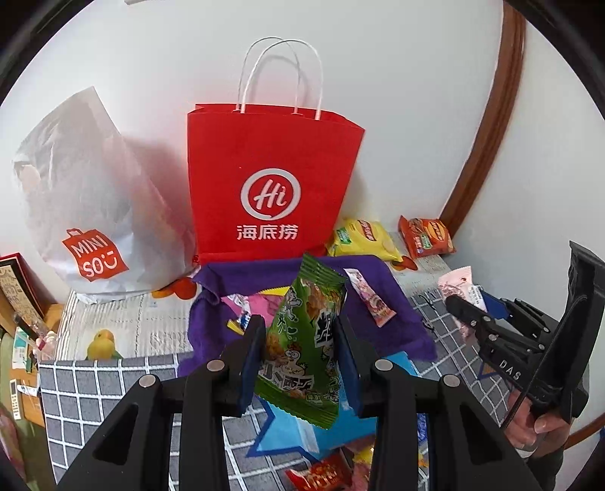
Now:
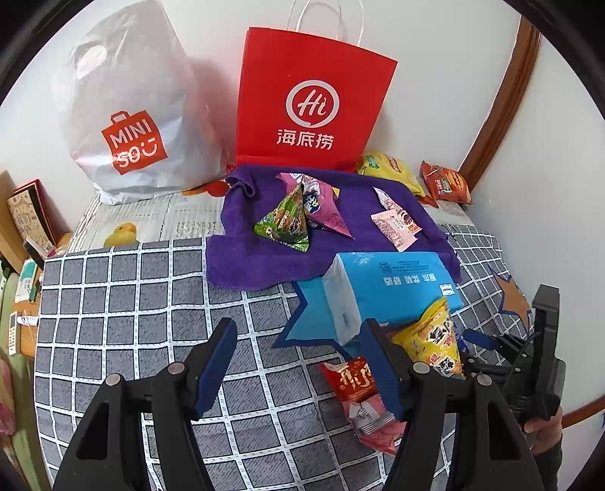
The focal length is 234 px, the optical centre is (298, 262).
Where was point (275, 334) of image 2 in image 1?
[247, 446]
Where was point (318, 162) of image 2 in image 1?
[284, 251]
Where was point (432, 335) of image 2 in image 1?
hidden
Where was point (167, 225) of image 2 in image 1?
[141, 336]
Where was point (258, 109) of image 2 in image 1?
[212, 207]
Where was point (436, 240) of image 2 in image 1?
[411, 323]
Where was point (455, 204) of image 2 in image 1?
[437, 256]
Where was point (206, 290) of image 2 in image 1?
hidden
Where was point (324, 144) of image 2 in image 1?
[288, 234]
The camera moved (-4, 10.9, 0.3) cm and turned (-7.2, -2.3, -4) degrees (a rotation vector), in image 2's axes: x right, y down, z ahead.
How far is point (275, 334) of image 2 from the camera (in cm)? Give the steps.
Same point in image 1: (247, 446)
Lens distortion: too large to triangulate
Depth by eye ≈ 22.8 cm
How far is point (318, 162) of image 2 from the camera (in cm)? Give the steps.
Same point in image 1: (284, 251)
Lens distortion: too large to triangulate
Depth by eye ≈ 38.3 cm
